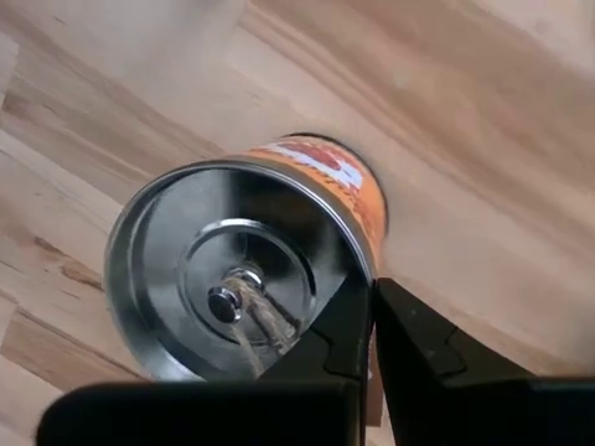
Operator: If I drew a straight line from pixel (x=215, y=104) to pixel (x=279, y=288), how long would it be in centimeters?
Robot: Straight-line distance, pixel (x=215, y=104) to pixel (x=279, y=288): 11.6 cm.
Operator: If I drew a straight line from pixel (x=236, y=171) to pixel (x=574, y=21), how long would it be in centimeters?
Robot: Straight-line distance, pixel (x=236, y=171) to pixel (x=574, y=21): 15.4 cm.
Operator: If I drew a straight line from pixel (x=148, y=29) to pixel (x=559, y=285), how long would it be in centimeters?
Robot: Straight-line distance, pixel (x=148, y=29) to pixel (x=559, y=285): 22.9 cm.
